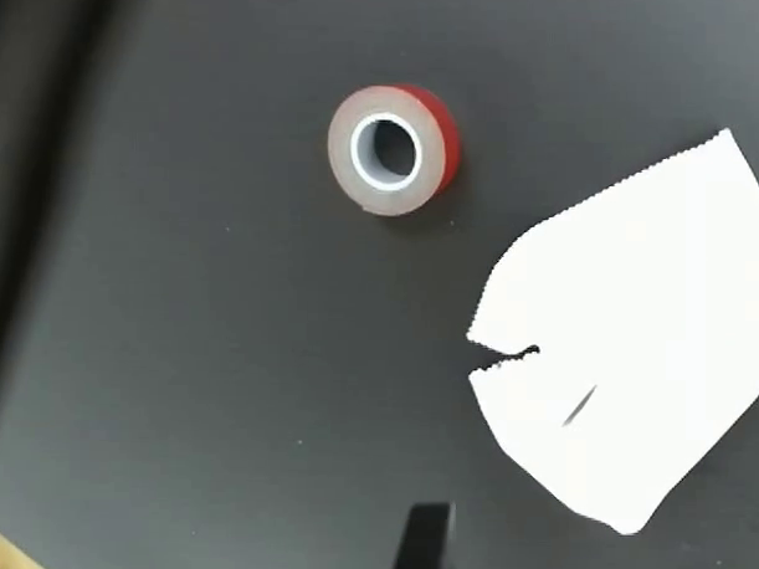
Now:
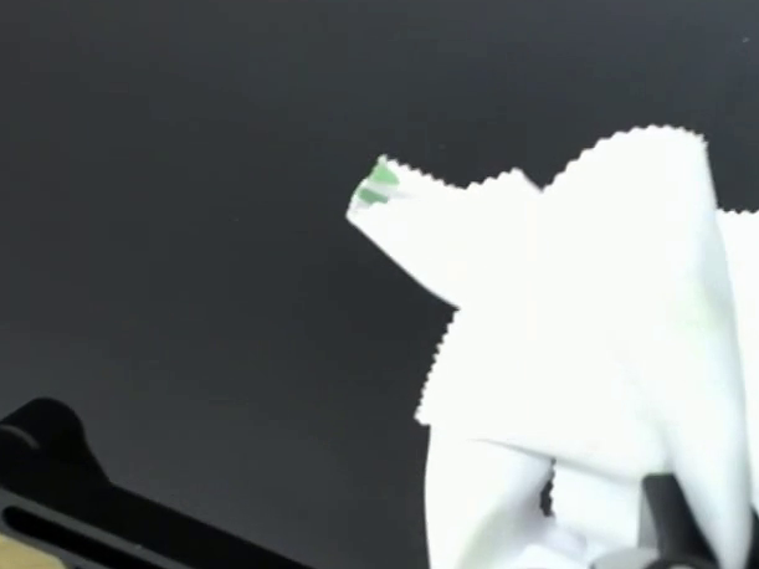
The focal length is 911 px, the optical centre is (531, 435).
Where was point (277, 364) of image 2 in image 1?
[310, 562]
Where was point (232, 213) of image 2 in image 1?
[297, 434]
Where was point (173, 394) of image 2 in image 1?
[208, 562]
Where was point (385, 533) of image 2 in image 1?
out of view
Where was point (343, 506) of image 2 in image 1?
out of view
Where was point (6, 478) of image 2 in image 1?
out of view
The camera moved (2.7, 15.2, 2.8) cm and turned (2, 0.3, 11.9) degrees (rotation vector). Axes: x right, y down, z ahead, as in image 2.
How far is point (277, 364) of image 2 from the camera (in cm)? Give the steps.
Match in image 1: (310, 562)
Lens distortion: small
Without the rotation = (310, 562) rotated by (-2, -0.3, -11.9) degrees = (338, 638)
Shift in y = 638 - 364 = 274 px
Pixels from centre = 638 - 435 = 203 px
Depth = (focal length × move down - pixels from centre × move ahead) / shift = (911 × 15.2 - 203 × 2.8) / 274 = (13847.2 - 568.4) / 274 = 13278.8 / 274 = 48.5 cm
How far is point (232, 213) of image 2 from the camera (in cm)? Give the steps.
Match in image 1: (297, 434)
Lens distortion: small
Without the rotation = (297, 434) rotated by (-2, -0.3, -11.9) degrees = (300, 515)
Shift in y = 515 - 213 = 302 px
Pixels from centre = 515 - 435 = 80 px
Depth = (focal length × move down - pixels from centre × move ahead) / shift = (911 × 15.2 - 80 × 2.8) / 302 = (13847.2 - 224) / 302 = 13623.2 / 302 = 45.1 cm
